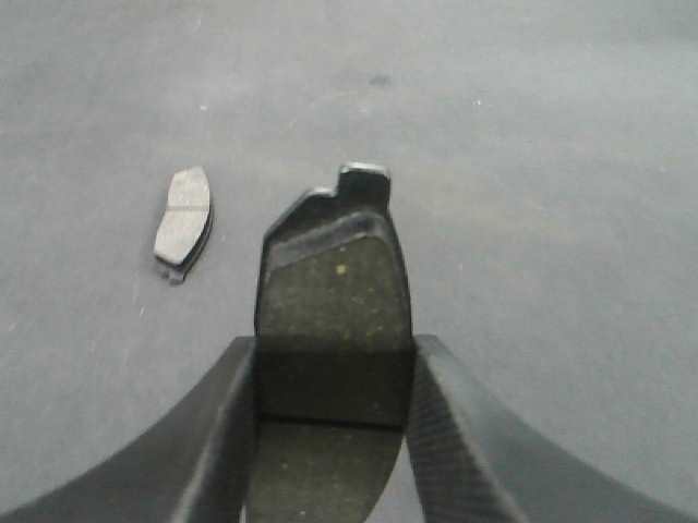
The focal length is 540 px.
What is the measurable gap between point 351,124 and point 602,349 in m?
0.29

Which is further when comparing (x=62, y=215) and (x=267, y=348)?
(x=62, y=215)

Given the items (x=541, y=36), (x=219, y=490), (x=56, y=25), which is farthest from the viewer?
(x=541, y=36)

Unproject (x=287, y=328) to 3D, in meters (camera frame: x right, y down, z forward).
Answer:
(-0.010, 0.019, 0.112)

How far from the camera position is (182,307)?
1.198ft

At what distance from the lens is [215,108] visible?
519 millimetres

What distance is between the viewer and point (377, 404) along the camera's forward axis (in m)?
0.12

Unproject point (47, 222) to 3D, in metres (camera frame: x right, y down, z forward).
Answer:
(-0.216, -0.011, 0.409)

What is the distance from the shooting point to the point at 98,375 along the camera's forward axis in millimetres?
331

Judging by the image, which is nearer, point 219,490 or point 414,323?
point 219,490

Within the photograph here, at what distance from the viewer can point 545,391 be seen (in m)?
0.34

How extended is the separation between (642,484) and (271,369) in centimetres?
28.9

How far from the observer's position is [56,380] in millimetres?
328

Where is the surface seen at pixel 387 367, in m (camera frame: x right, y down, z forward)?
(0.011, 0.027, 0.113)

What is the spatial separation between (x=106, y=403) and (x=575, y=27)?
2.218 ft

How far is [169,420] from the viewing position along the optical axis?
0.09 metres

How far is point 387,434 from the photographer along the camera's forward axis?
117 millimetres

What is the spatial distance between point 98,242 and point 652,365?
392 millimetres

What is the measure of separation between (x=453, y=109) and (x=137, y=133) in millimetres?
303

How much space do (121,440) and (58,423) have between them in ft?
0.13

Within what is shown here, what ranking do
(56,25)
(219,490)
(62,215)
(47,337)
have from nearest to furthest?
1. (219,490)
2. (47,337)
3. (62,215)
4. (56,25)

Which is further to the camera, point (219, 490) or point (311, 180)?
point (311, 180)

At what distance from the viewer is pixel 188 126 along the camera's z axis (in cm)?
49.8
